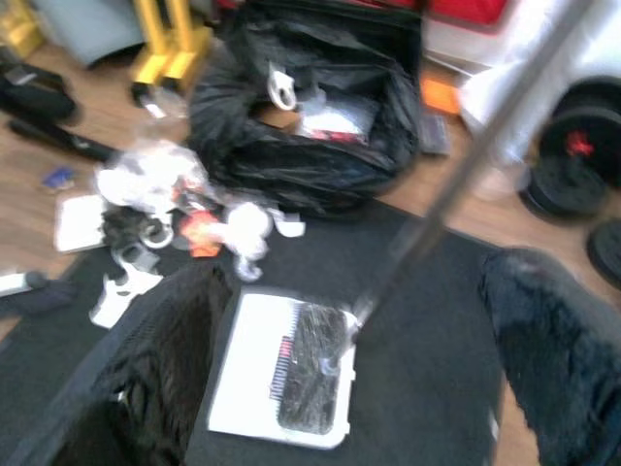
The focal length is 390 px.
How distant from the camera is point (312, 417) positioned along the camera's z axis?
2.323 feet

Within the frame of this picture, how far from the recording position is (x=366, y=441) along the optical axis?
710mm

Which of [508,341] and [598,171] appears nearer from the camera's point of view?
[508,341]

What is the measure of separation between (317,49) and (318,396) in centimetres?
78.1

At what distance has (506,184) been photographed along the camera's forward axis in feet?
3.400

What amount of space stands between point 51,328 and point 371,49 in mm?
918

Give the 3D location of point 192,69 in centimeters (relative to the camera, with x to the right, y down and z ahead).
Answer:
(-36.2, -49.0, 122.0)

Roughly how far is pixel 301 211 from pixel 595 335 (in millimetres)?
867

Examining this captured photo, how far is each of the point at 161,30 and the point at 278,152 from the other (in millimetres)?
609

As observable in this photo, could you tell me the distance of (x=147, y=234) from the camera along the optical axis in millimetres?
885

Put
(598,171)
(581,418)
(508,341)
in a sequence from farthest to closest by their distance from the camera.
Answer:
(598,171)
(508,341)
(581,418)

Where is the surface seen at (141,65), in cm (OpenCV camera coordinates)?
(-49.7, -48.0, 116.5)

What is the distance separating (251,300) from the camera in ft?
2.731

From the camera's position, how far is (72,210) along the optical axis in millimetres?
921

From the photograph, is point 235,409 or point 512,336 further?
point 235,409

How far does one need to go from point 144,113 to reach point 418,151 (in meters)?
0.778

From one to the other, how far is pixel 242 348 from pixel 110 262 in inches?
13.74

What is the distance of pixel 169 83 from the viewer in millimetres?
1139

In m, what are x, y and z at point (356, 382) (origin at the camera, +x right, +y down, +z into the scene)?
(0.090, 0.300, 0.766)

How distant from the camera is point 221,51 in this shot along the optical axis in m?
0.899

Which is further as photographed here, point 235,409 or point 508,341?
point 235,409

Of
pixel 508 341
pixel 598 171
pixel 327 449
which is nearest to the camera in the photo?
pixel 508 341

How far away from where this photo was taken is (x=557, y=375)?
0.228 ft
